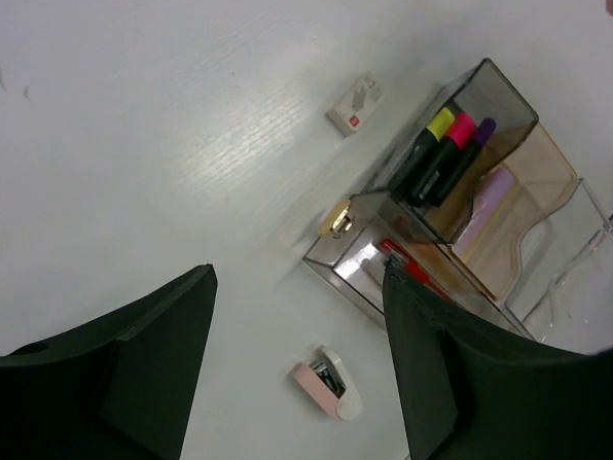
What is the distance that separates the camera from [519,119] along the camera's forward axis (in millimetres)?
381

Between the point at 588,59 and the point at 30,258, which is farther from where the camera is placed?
the point at 588,59

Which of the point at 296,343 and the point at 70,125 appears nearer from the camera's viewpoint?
the point at 70,125

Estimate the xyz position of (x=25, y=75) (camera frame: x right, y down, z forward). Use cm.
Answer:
(-19.9, -10.9, 28.4)

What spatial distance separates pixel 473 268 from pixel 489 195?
0.079 metres

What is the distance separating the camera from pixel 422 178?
1.255 feet

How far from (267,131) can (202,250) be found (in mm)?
116

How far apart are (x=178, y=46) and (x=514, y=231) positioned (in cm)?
36.1

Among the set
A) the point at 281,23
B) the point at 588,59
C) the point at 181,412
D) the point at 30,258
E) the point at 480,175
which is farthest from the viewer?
the point at 588,59

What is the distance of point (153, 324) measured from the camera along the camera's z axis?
3.81 inches

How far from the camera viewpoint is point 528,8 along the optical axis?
452mm

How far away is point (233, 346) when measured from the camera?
1.128 ft

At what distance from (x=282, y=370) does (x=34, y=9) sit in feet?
1.109

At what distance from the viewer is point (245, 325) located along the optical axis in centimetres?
34.7

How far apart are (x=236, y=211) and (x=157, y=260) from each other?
7.4 centimetres

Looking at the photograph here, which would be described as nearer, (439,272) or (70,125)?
(70,125)

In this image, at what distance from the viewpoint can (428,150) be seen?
0.388 m

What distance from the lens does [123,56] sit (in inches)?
12.06

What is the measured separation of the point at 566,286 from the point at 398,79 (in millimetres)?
326

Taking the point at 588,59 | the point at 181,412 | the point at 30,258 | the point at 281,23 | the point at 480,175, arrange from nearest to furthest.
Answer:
the point at 181,412 → the point at 30,258 → the point at 281,23 → the point at 480,175 → the point at 588,59

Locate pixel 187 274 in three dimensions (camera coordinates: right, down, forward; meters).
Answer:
(-0.040, 0.015, 0.135)

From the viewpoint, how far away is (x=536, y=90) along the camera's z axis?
0.461m

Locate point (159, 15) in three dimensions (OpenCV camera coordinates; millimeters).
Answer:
(-115, -168, 314)
